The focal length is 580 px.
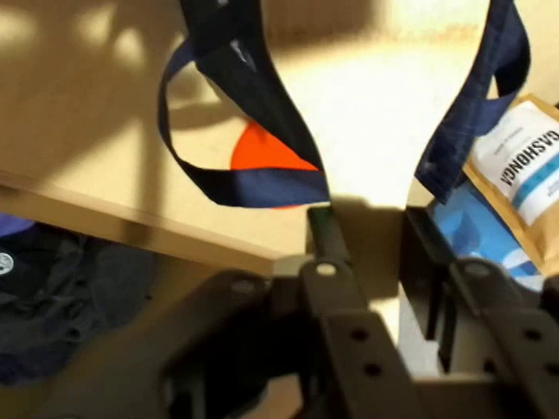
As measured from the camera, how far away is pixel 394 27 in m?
0.146

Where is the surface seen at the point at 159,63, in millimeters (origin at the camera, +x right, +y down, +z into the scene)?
(-107, -131, 509)

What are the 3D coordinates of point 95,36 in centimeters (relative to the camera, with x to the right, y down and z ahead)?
(-15.2, -14.3, 46.9)

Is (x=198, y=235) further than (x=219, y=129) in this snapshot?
Yes

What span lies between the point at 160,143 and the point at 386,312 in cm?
42.9

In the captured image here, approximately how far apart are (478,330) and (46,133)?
48.0 centimetres

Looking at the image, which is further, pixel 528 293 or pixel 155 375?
pixel 528 293

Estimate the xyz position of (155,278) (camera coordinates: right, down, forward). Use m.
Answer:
(-0.217, 0.121, 1.010)

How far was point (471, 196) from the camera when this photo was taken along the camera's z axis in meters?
0.722

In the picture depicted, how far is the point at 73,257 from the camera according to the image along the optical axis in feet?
2.904

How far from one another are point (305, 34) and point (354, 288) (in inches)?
2.62

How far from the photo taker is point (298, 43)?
0.148m

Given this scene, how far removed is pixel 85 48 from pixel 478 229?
485 mm

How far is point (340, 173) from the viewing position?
16.1 cm

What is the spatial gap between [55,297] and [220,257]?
0.348 metres

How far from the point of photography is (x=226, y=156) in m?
0.614

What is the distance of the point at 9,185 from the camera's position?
1.754ft

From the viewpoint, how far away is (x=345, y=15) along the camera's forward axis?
0.474 ft

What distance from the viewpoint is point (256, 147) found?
1.989ft

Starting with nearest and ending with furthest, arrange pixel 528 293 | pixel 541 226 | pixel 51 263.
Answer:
pixel 528 293 < pixel 541 226 < pixel 51 263

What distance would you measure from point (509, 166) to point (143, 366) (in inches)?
26.44

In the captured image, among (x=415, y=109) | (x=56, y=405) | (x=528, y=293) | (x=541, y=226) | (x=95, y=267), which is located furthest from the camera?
(x=95, y=267)

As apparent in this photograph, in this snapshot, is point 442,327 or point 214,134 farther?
point 214,134
